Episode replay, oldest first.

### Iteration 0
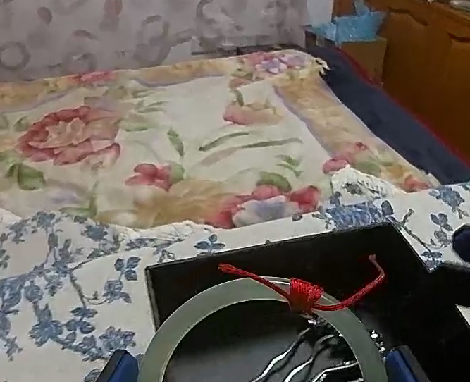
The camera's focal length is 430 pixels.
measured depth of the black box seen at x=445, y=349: 0.175 metres
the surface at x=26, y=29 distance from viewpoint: 1.654 metres
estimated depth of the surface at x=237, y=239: 0.283 metres
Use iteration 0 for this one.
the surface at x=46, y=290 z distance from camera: 0.243 metres

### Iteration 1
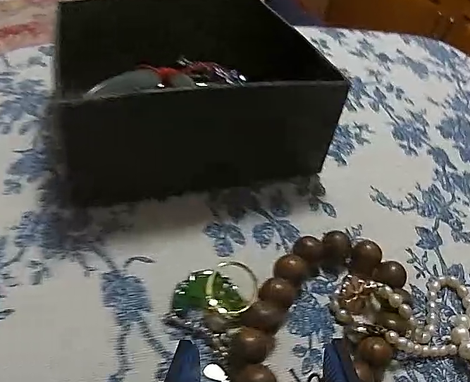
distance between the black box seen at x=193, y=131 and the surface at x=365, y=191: 0.100 metres
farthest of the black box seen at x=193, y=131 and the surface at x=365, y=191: the surface at x=365, y=191
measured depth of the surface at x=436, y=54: 0.416 metres
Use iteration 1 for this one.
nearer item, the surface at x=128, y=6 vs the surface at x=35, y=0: the surface at x=128, y=6
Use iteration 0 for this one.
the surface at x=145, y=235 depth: 0.662 metres
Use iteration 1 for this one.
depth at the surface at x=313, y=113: 0.193 metres
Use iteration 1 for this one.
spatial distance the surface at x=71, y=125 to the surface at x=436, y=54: 0.400 metres
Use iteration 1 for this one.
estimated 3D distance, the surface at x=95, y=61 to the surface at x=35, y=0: 1.179 metres
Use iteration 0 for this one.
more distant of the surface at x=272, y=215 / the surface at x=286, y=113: the surface at x=286, y=113
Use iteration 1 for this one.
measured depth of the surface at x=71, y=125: 0.154 metres
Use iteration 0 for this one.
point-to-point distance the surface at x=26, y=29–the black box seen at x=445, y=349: 1.962 metres
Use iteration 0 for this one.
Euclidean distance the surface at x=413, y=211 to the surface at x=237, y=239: 0.137 metres
